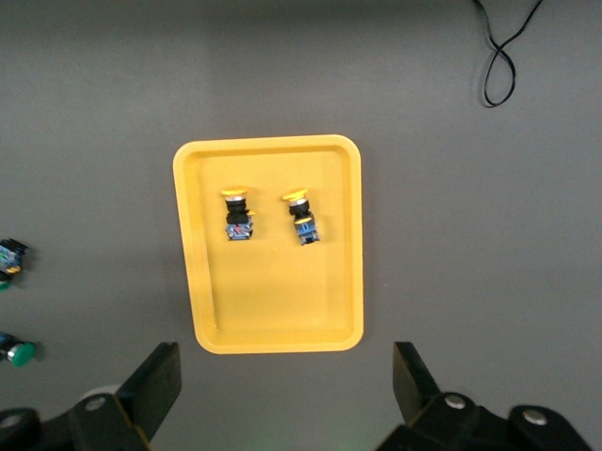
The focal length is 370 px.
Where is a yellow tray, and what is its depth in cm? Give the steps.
Location: (268, 293)
Edges: (266, 138), (273, 351)
Size in pixels = √((273 − 266)² + (351 − 138)²) = 213 px
Real size ≈ 33.1 cm
Distance from the camera = focal length × real size ÷ size in pixels = 370 × 33.1 ÷ 213 = 57.5 cm
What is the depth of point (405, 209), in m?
0.548
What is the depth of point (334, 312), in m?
0.590
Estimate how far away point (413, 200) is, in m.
0.544
